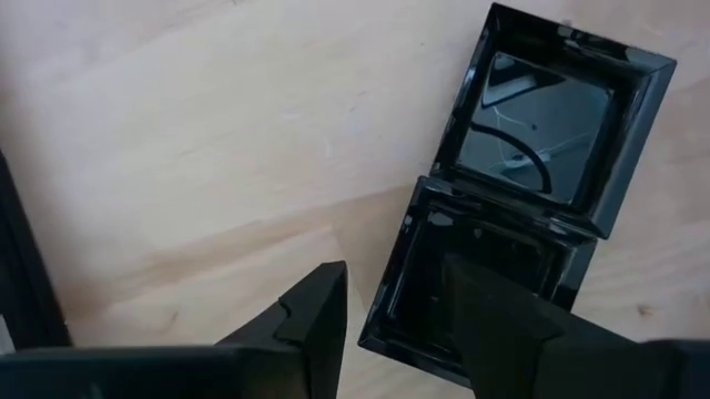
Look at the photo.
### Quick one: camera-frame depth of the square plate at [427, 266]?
13.3 cm

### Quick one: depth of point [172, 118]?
14.7 cm

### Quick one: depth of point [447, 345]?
13.2 cm

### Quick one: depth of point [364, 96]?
13.9 cm

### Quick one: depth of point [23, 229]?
15.0 cm

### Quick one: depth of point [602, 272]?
13.2 cm

